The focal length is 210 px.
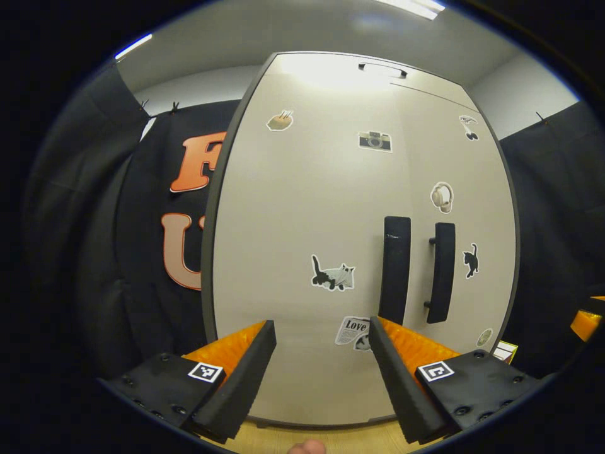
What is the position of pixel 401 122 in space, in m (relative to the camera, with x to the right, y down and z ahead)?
(0.159, -0.200, 0.263)

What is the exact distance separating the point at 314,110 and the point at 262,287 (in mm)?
300

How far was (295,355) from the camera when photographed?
20.4 centimetres

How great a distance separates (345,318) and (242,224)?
0.178 m

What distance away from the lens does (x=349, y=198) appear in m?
0.240

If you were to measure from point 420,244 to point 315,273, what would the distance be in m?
0.139

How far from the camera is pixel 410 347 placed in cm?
8.7

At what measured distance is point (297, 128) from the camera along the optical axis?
26.4 centimetres

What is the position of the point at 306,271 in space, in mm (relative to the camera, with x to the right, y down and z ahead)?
(4, 57, 224)

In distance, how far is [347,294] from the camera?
0.708 ft

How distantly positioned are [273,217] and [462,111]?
18.93 inches

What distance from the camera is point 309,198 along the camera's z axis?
0.242m

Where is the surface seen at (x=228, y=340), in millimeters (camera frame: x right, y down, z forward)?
(-51, 84, 107)

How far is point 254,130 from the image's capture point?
0.876 feet

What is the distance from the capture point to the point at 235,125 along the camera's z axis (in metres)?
0.272

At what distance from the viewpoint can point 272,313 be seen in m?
0.216

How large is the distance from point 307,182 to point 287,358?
255 millimetres

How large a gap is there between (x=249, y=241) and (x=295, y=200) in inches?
3.08

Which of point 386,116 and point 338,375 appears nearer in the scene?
point 338,375
